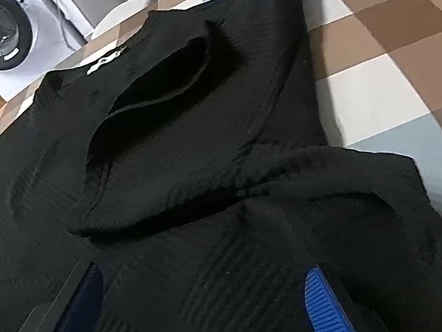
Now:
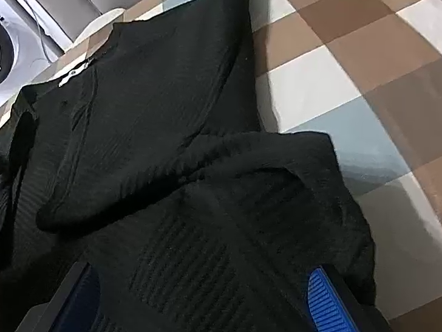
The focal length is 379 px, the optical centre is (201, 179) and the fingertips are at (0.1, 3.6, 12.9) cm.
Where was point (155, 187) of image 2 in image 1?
[208, 199]
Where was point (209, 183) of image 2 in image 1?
[277, 202]
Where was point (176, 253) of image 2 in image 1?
[235, 277]
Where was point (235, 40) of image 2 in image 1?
[292, 40]
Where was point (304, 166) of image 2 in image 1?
[394, 194]
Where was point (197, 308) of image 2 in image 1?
out of view
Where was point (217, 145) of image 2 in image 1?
[283, 158]
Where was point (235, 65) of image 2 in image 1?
[293, 67]
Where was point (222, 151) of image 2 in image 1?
[290, 166]
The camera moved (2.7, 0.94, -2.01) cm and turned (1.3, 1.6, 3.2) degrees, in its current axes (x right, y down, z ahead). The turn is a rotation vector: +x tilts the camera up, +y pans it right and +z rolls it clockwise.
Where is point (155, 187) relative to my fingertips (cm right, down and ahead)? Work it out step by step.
Match in image 1: (208, 199)
Lens distortion: small
Corrected for the turn = (208, 199) rotated by (-1.3, -1.6, -3.2) degrees = (199, 207)
Shift in x = 199 - 155 = 44 px
Pixels from centre = 199 - 201 = -2 px
Depth = (focal length * move right - pixels from centre * move ahead) / shift = (379 * 2.7 - (-2) * (-2.01)) / 44 = (1023.3 - 4.02) / 44 = 1019.28 / 44 = 23.2 cm
Right of the camera = (x - centre x) * depth / focal length = (155 - 201) * 23.2 / 379 = -2.8 cm
Down from the camera = (y - centre y) * depth / focal length = (187 - 179) * 23.2 / 379 = 0.5 cm
From the fingertips = (right, down, depth) - fingertips = (-2.8, 0.5, 23.2) - (0.1, 3.6, 12.9) = (-2.9, -3.1, 10.3) cm
Between the fingers? no
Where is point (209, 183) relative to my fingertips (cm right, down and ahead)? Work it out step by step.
Match in image 1: (277, 202)
Lens distortion: small
Corrected for the turn = (277, 202) rotated by (-1.3, -1.6, -3.2) degrees = (268, 207)
Shift in x = 268 - 209 = 59 px
Pixels from centre = 268 - 201 = 67 px
Depth = (focal length * move right - pixels from centre * move ahead) / shift = (379 * 2.7 - 67 * (-2.01)) / 59 = (1023.3 - (-134.67)) / 59 = 1157.97 / 59 = 19.6 cm
Right of the camera = (x - centre x) * depth / focal length = (209 - 201) * 19.6 / 379 = 0.4 cm
Down from the camera = (y - centre y) * depth / focal length = (183 - 179) * 19.6 / 379 = 0.2 cm
From the fingertips = (right, down, depth) - fingertips = (0.4, 0.2, 19.6) - (0.1, 3.6, 12.9) = (0.3, -3.4, 6.7) cm
Between the fingers? no
